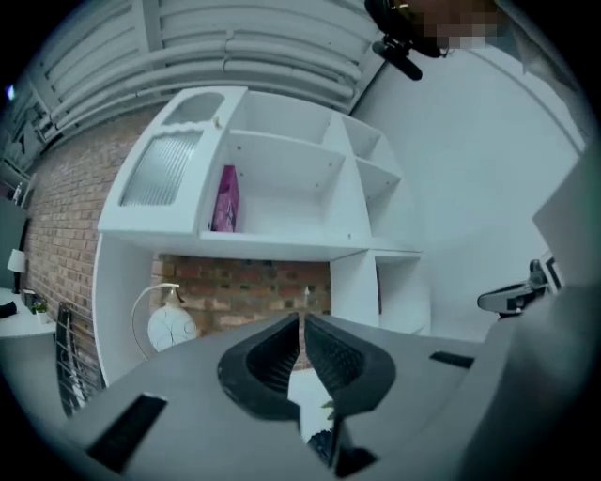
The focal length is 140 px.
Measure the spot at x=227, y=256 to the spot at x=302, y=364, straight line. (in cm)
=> They're about 54.7 centimetres apart.
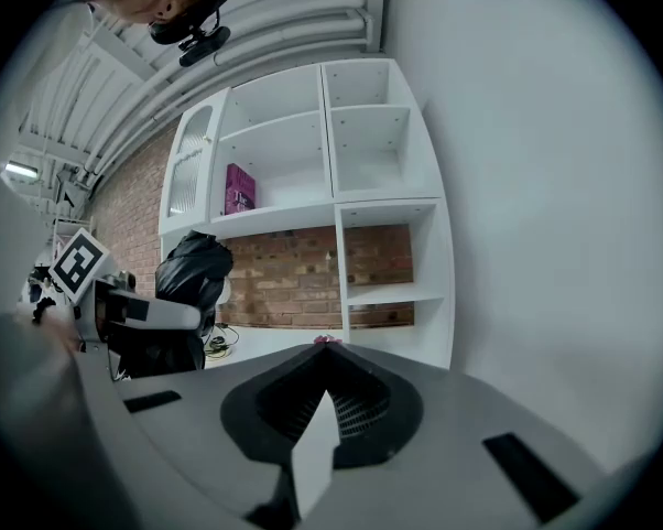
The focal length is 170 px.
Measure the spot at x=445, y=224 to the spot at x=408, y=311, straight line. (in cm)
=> They're about 46.4 centimetres apart.
